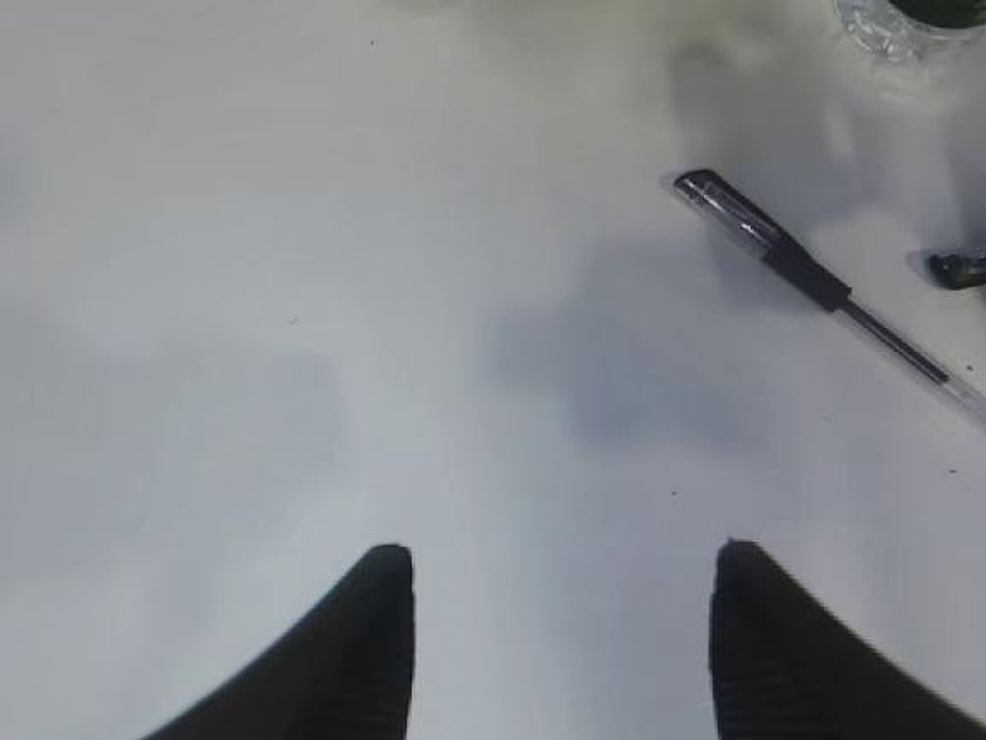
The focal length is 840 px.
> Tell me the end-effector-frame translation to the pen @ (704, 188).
The move is 0.049 m right, 0.032 m up and 0.184 m forward.
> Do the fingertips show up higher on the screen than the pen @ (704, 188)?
No.
